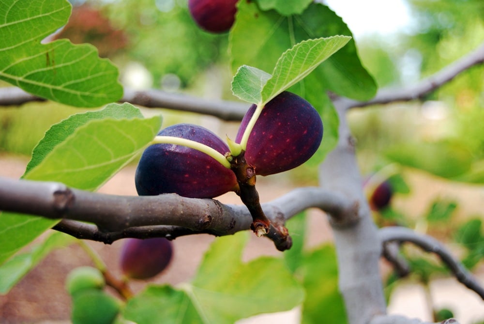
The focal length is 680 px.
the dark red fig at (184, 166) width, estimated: 3.6 cm
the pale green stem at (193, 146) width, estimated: 0.3 cm
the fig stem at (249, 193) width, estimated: 0.8 cm
